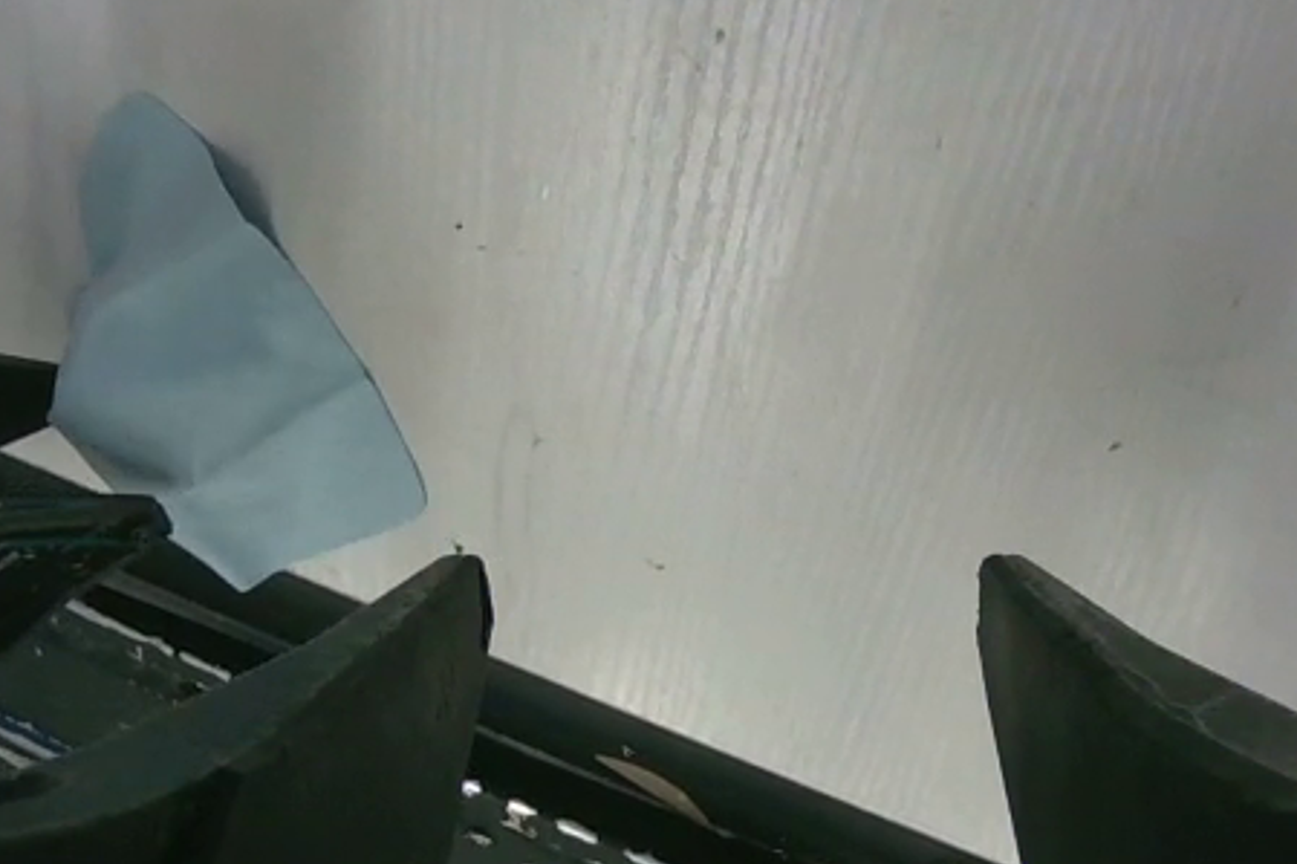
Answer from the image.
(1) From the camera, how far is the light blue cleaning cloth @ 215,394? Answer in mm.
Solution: About 285 mm from the camera.
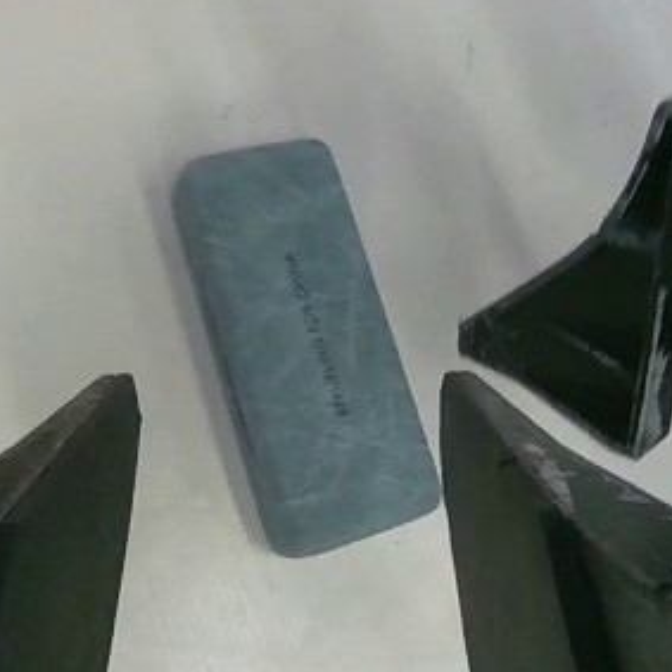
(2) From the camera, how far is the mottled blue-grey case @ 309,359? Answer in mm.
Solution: About 357 mm from the camera.
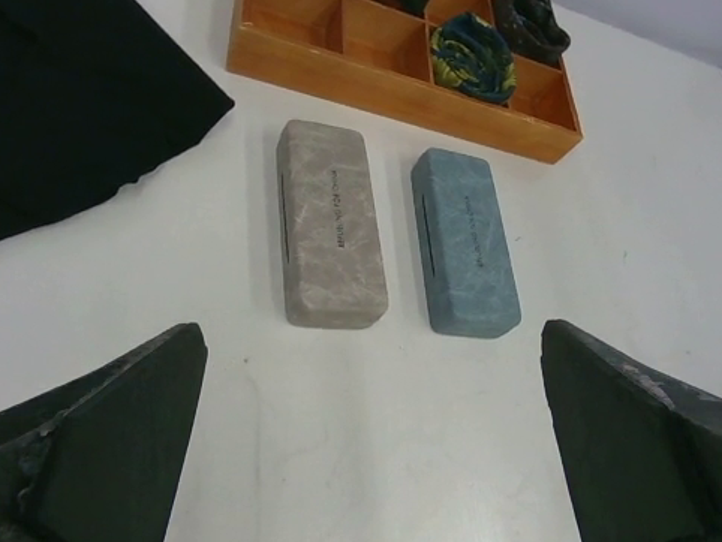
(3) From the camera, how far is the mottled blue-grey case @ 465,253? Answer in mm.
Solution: About 458 mm from the camera.
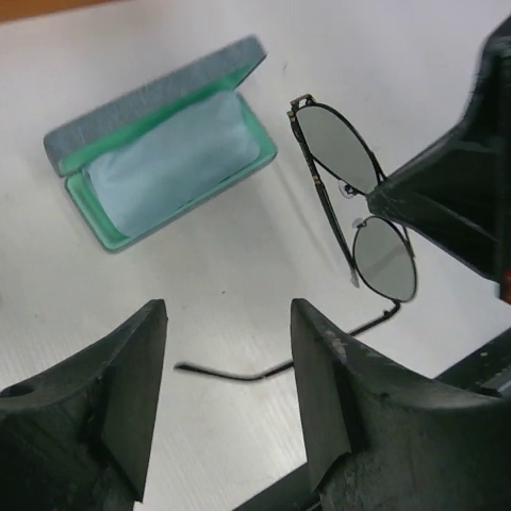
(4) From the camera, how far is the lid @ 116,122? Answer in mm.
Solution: About 248 mm from the camera.
